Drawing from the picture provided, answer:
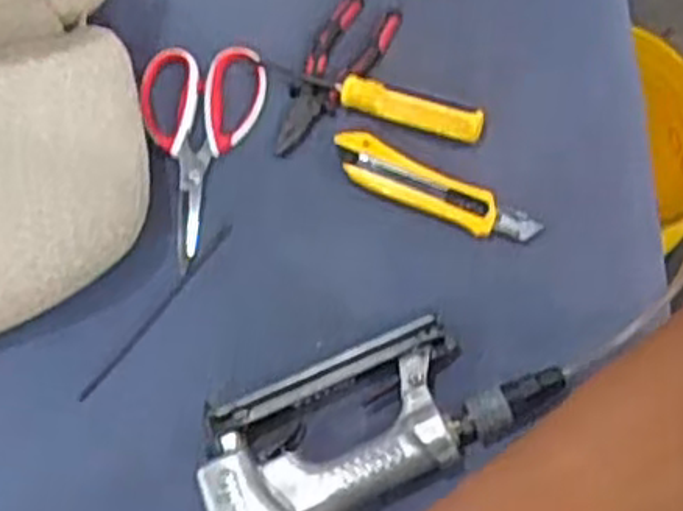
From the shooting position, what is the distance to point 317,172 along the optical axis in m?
0.768

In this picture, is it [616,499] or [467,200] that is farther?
[467,200]

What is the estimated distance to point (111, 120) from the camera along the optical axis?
745mm

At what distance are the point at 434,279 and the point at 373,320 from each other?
2.16 inches

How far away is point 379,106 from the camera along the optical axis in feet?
2.505

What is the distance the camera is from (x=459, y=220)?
0.742 m

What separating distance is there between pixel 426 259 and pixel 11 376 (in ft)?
1.063

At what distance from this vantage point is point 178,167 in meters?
0.809

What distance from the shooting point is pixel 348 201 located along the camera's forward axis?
2.503 ft

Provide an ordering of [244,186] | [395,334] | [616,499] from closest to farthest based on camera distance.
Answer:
[616,499]
[395,334]
[244,186]

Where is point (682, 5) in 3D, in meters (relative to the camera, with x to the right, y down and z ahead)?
(0.547, -0.402, 1.526)

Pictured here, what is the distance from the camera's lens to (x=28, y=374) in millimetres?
778

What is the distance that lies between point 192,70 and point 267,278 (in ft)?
0.646

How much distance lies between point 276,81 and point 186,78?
0.263ft

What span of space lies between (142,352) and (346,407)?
0.559 ft

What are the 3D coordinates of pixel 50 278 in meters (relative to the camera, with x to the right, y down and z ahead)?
(-0.207, 0.015, 0.739)

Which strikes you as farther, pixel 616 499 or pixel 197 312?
pixel 197 312

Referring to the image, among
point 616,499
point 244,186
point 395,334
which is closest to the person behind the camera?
point 616,499

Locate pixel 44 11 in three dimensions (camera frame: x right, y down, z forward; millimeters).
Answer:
(-238, -198, 817)

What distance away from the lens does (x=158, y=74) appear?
83.8 centimetres

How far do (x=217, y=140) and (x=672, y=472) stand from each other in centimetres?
51.6

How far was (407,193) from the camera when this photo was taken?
754 mm
